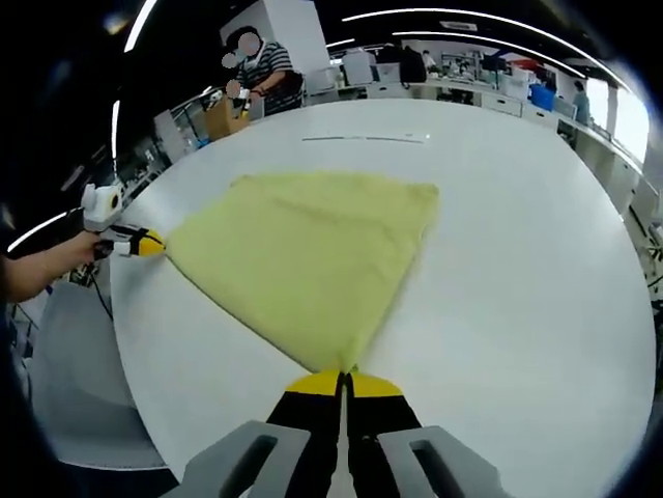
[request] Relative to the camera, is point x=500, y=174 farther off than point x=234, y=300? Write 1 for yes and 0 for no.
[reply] 1
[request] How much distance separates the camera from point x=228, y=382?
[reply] 13.2 cm
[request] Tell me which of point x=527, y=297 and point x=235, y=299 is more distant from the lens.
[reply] point x=235, y=299
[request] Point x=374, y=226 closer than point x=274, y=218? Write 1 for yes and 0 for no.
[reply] 1
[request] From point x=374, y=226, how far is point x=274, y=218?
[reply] 12.0 cm
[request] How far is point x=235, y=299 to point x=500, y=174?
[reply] 35.6 cm
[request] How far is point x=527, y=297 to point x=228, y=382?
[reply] 22.9 cm
